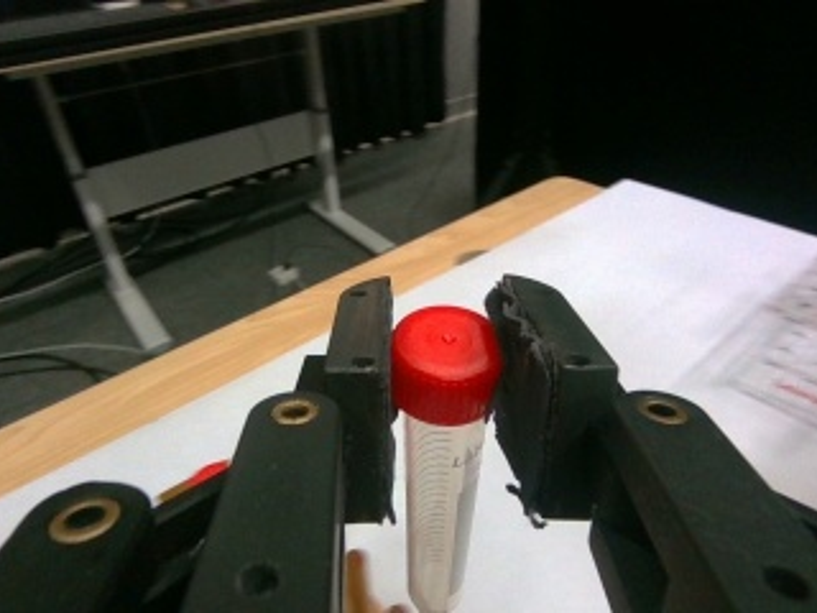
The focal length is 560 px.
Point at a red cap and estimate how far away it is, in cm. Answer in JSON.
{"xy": [448, 358], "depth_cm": 8.8}
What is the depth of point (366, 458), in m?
0.079
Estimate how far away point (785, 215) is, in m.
1.001
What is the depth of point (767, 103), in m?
0.967
